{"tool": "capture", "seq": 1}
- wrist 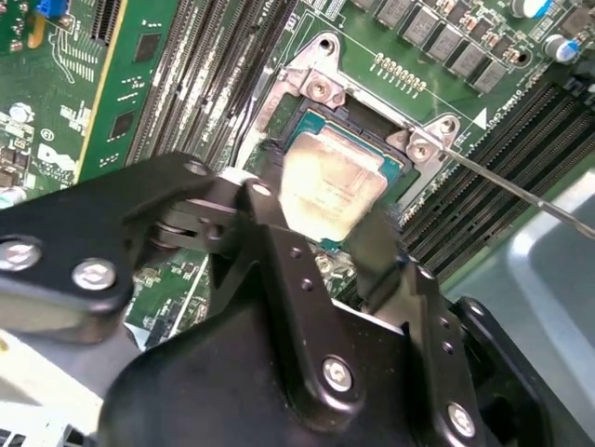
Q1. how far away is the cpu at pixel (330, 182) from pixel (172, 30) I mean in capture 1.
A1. 3.1 inches

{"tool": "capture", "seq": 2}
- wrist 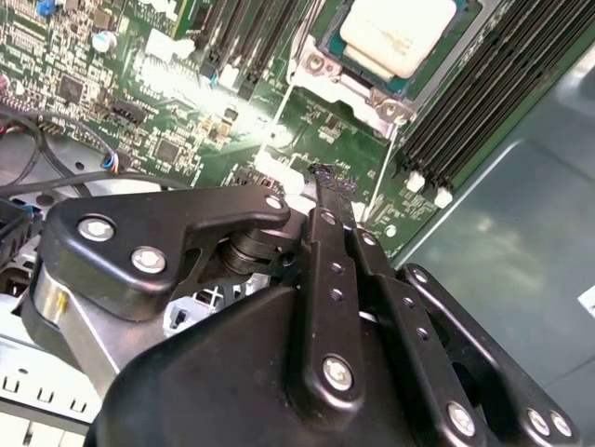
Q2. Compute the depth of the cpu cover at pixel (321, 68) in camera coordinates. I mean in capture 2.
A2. 7.2 inches

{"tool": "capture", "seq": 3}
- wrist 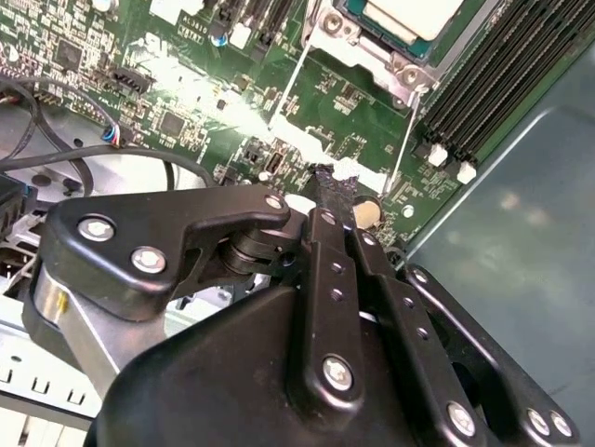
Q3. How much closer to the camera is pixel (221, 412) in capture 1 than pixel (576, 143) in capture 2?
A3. 4.4 inches

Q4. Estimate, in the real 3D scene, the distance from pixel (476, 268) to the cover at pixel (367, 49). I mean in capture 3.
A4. 4.7 inches

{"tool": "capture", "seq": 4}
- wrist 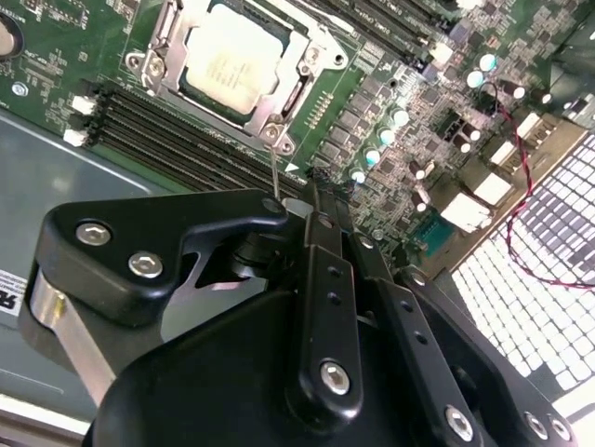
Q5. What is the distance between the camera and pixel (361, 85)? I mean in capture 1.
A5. 5.3 inches

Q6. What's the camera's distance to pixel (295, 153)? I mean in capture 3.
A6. 8.3 inches

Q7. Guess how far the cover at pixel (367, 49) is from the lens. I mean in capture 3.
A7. 6.9 inches

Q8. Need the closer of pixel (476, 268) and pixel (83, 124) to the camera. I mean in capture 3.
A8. pixel (476, 268)

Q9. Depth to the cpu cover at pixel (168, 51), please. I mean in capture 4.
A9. 7.4 inches

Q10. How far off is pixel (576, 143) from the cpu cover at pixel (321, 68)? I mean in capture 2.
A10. 4.9 inches

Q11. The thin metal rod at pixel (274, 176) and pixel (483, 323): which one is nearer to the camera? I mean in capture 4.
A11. pixel (483, 323)

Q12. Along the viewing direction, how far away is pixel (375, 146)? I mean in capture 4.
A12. 8.5 inches

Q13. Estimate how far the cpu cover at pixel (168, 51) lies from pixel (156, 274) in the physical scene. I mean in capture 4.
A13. 6.2 inches

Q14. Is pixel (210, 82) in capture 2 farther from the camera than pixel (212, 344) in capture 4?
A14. yep

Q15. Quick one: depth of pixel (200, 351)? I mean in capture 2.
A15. 2.4 inches

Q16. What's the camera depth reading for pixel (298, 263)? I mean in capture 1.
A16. 3.2 inches

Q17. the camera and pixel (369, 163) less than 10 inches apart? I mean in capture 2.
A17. yep

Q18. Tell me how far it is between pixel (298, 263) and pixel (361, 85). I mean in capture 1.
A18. 3.3 inches

